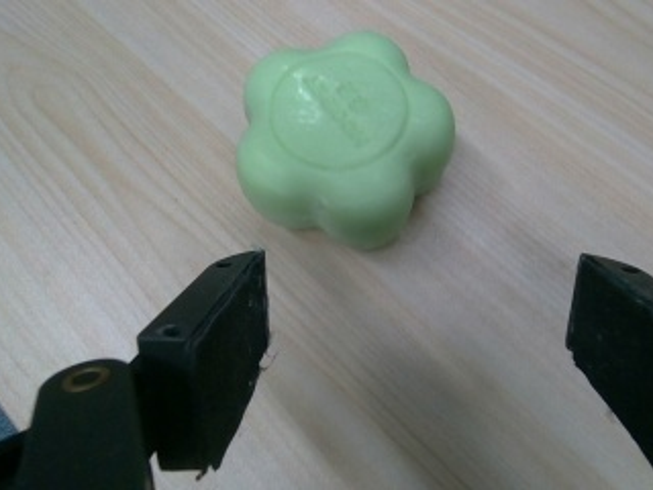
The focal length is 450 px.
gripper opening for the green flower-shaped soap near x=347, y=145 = 6.1 cm
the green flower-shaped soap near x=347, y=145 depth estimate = 11.9 cm
